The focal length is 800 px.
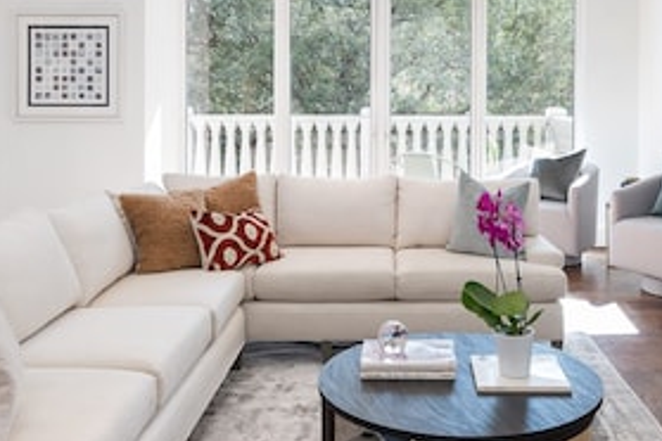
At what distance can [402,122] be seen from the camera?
6466 millimetres

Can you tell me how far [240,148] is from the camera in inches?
259

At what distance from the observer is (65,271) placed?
3.17 metres

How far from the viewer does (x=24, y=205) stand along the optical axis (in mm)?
5889

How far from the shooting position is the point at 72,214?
3.47 metres

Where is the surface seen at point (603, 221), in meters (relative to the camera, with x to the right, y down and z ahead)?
(2.26, 0.01, 6.47)

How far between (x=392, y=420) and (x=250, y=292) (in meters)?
1.69

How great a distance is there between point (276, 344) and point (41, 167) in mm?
2612

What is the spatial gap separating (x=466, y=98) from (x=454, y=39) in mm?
496

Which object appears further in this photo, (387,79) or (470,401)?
(387,79)

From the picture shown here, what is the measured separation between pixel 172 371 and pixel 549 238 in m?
3.53

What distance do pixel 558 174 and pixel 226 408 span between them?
3.29 meters

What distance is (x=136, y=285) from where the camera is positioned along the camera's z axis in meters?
3.57

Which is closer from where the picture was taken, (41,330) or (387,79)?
(41,330)

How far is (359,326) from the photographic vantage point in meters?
3.84

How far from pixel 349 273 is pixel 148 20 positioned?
9.70 feet

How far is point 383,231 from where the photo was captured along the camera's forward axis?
4.32 metres

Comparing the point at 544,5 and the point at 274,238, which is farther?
the point at 544,5

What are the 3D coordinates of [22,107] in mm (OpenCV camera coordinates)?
(-2150, -812, 5808)

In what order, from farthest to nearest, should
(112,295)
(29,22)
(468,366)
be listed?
(29,22) → (112,295) → (468,366)

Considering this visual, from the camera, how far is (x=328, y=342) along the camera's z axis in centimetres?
385

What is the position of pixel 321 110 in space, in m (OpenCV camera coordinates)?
(-0.07, -0.90, 6.48)

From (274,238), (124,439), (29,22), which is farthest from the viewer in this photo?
(29,22)
